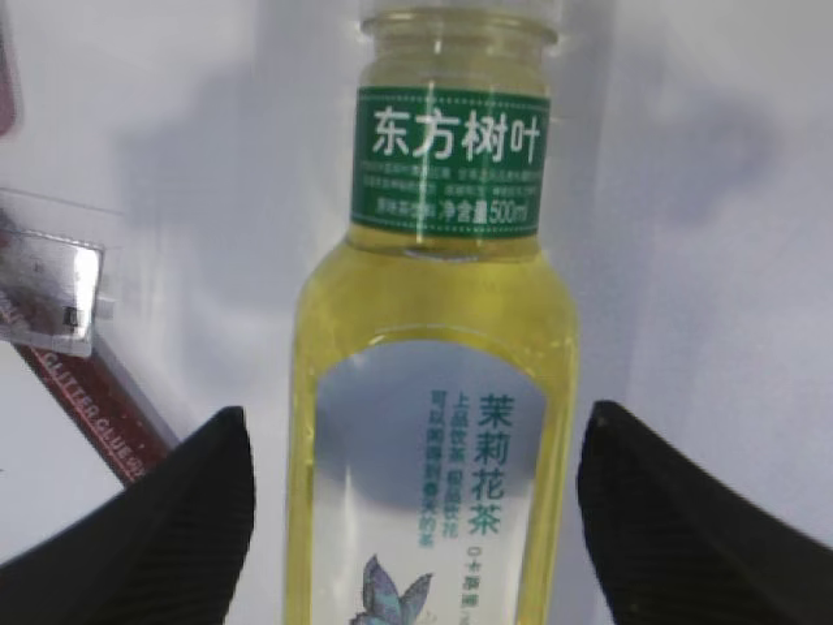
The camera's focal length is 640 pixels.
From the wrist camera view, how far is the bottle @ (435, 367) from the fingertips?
About 0.013m straight-line.
